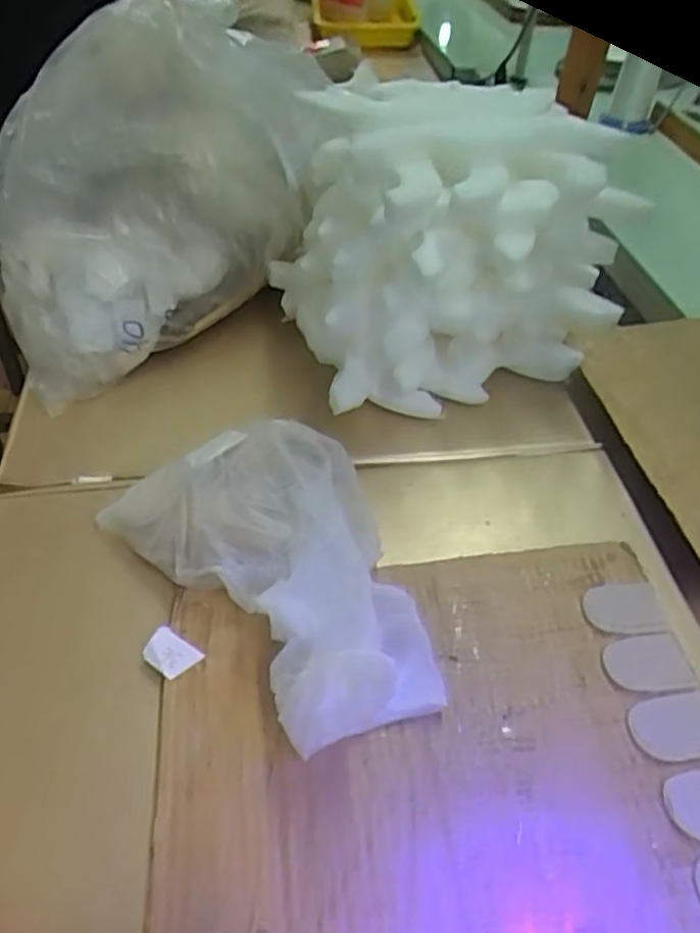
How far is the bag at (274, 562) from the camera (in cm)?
40.0
